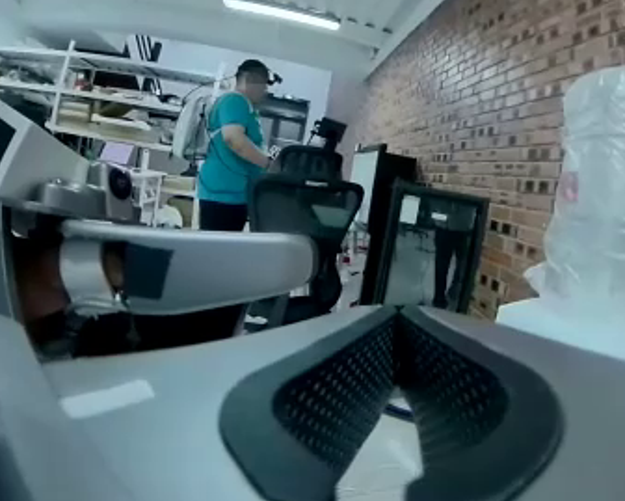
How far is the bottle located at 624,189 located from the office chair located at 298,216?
approximately 1.08 meters
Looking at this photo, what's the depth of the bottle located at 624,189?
approximately 0.24 meters
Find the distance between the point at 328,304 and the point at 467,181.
approximately 0.88 meters
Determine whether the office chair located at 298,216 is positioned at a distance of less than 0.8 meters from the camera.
no
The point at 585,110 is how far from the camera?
approximately 0.27 meters
